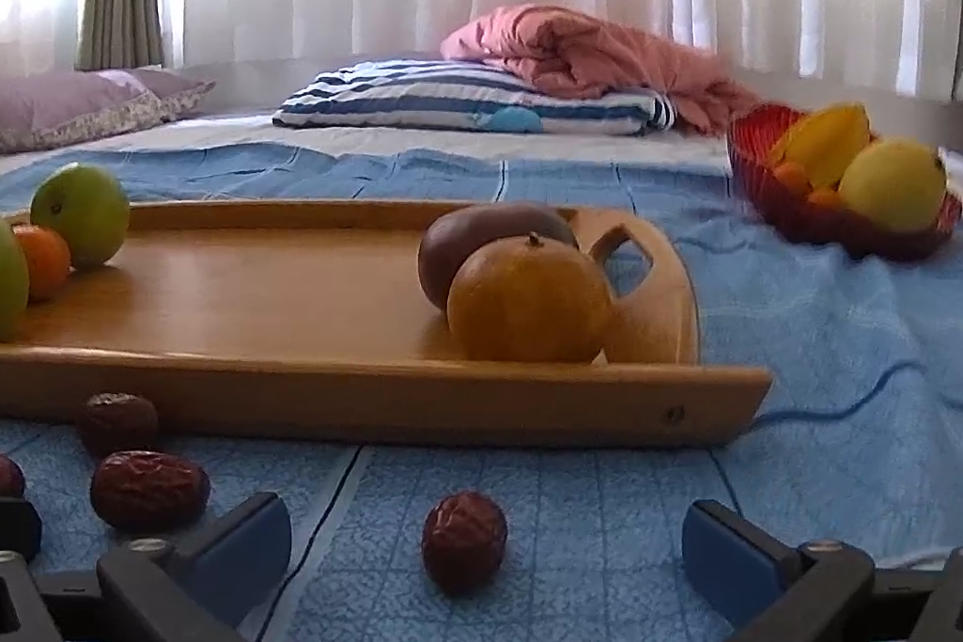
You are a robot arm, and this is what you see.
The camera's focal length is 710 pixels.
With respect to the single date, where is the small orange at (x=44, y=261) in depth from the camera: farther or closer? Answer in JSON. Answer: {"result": "farther"}
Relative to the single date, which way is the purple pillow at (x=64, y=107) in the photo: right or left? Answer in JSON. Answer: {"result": "left"}
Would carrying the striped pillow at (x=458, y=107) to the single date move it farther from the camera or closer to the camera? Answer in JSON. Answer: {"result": "closer"}
